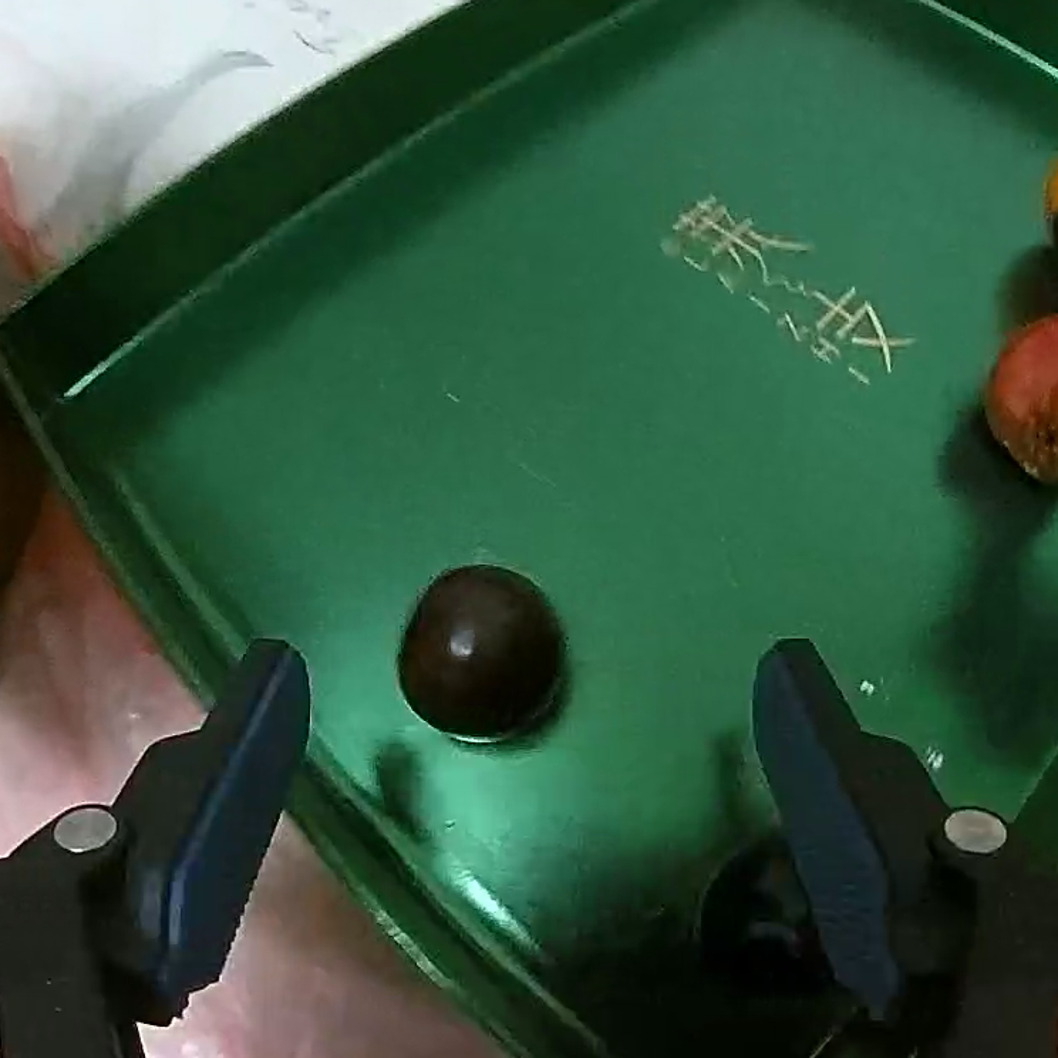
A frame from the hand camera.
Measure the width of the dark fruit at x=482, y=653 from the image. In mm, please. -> It measures about 28 mm.
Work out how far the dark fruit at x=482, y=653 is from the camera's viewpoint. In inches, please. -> Roughly 5 in from the viewpoint.
